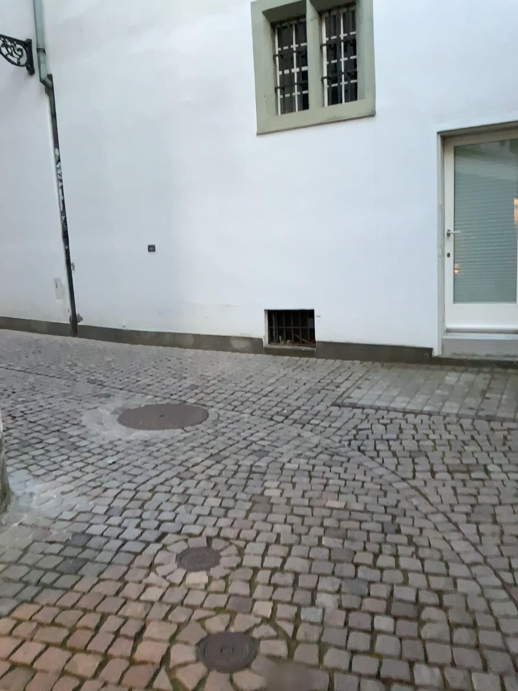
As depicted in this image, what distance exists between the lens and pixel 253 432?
4273 mm

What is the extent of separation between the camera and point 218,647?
6.44 ft

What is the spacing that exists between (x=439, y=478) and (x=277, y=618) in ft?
5.17

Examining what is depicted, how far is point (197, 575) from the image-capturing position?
2.41 meters

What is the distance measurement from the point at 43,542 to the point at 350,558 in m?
1.41

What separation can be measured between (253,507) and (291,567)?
60cm

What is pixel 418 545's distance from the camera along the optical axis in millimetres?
2635

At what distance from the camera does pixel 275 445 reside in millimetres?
3967

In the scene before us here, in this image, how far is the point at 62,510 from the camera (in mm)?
2980

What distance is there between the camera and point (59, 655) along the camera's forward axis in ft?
6.37

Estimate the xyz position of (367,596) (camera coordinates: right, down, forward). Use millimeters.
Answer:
(427, 1012, 2252)

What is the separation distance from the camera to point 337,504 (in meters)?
3.05

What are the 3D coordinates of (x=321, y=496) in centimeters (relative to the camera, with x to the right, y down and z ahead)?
(35, 87, 315)

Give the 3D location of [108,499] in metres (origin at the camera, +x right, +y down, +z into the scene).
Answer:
(-0.81, 0.87, 3.11)

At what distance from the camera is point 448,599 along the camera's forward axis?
2.24m

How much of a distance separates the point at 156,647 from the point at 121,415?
9.18ft
